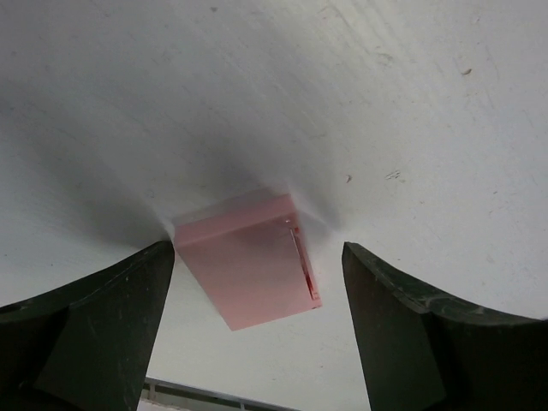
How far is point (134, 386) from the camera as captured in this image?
0.109 meters

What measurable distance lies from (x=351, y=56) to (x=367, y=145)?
0.036m

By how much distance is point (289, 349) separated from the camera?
0.233 meters

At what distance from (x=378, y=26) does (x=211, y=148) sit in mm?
67

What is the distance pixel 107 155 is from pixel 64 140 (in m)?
0.014

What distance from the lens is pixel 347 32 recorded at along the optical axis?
10.3 cm

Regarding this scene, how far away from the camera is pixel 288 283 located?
17.2cm

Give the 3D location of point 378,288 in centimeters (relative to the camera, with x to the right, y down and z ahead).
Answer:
(3.2, 2.3, 9.8)

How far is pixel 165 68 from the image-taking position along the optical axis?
0.334 feet

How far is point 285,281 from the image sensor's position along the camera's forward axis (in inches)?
6.70

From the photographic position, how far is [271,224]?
143 mm

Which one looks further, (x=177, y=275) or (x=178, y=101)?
(x=177, y=275)

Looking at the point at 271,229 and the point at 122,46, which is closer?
the point at 122,46

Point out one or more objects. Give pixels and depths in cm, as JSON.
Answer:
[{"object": "flat pink square", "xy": [249, 266], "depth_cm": 15.9}]

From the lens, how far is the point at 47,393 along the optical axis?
2.76 inches

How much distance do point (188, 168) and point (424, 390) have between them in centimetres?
10.0

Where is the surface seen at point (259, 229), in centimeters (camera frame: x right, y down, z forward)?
(-0.4, 0.9, 14.4)

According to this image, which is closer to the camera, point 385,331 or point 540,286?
point 385,331
